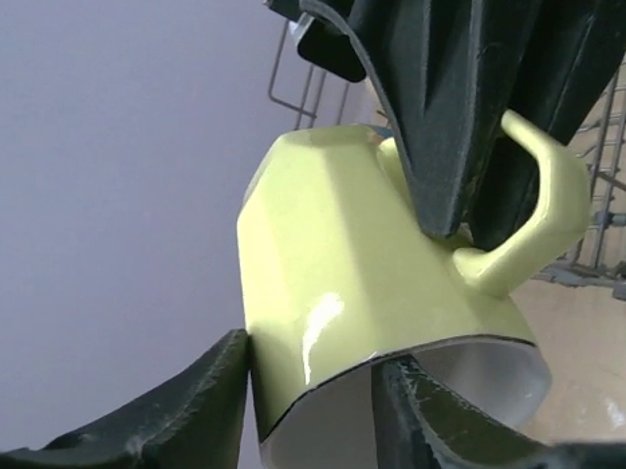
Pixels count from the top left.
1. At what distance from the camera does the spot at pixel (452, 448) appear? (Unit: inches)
Estimated at 3 inches.
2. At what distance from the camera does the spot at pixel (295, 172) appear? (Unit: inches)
Estimated at 6 inches.
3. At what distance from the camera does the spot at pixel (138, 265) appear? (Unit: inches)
Estimated at 27 inches.
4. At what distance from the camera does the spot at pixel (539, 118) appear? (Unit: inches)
Estimated at 5 inches.
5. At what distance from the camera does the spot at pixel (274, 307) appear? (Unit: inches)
Estimated at 5 inches.
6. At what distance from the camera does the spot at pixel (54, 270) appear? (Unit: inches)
Estimated at 25 inches.
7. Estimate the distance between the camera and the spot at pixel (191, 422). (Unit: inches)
Close to 3 inches.
